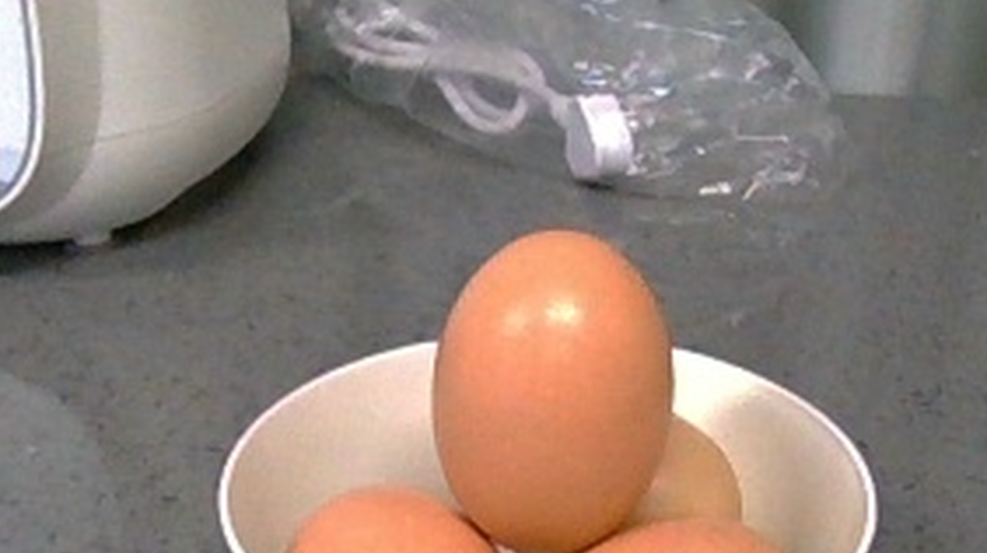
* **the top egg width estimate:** 4 centimetres
